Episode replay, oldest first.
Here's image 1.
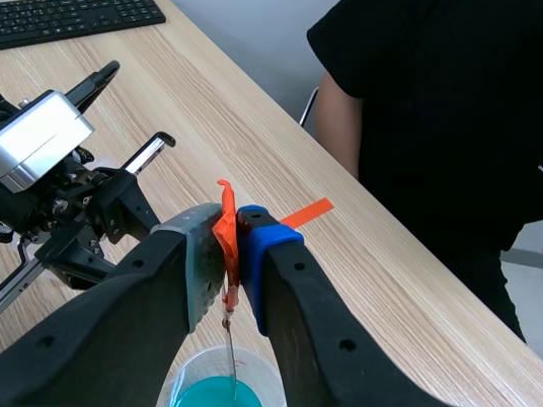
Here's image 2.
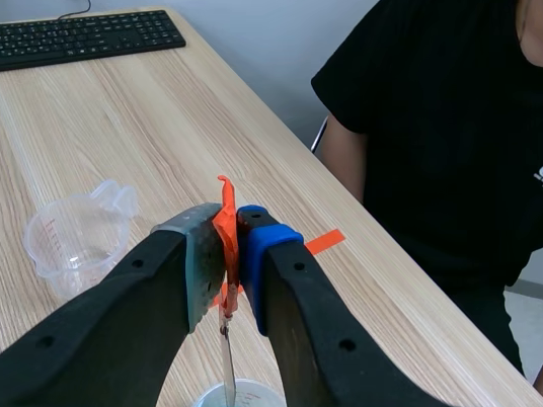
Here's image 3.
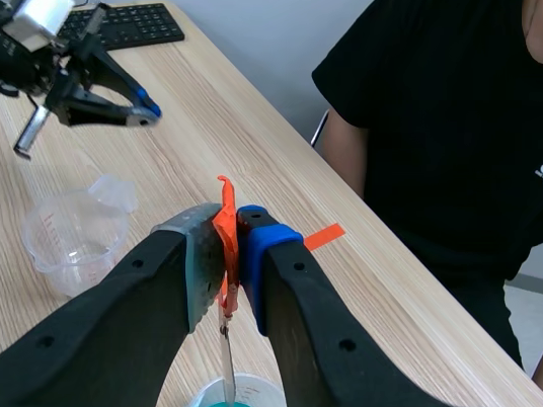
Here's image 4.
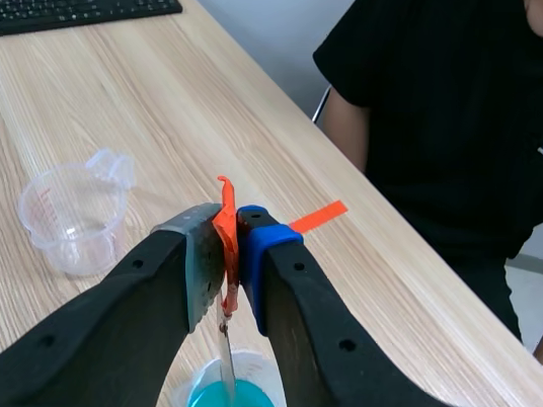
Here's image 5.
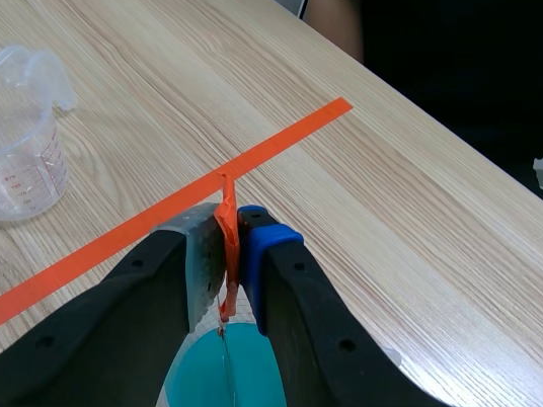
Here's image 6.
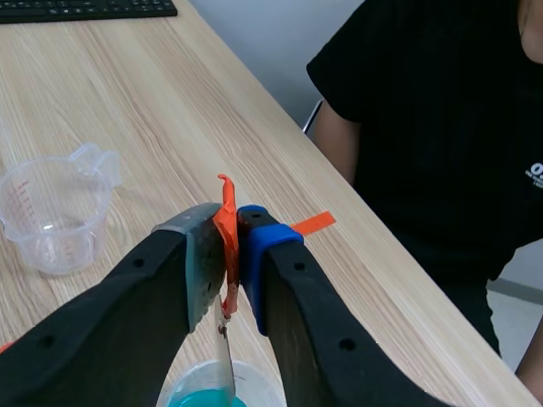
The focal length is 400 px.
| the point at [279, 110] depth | 25.4 in |
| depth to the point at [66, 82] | 22.0 in |
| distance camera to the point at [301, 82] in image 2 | 37.6 in |
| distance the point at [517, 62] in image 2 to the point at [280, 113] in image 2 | 24.1 in |
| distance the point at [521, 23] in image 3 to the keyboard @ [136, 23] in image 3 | 24.9 in |
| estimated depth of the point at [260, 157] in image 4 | 22.2 in |
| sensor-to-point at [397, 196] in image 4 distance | 26.9 in |
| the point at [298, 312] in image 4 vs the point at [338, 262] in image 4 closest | the point at [298, 312] in image 4 |
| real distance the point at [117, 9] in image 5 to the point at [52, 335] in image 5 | 19.8 in |
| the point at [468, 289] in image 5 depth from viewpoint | 12.9 in |
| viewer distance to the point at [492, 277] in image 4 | 28.1 in |
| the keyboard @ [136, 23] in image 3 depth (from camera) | 29.6 in |
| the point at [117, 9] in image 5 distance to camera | 18.6 in |
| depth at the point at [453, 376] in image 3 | 17.4 in |
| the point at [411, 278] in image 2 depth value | 20.6 in |
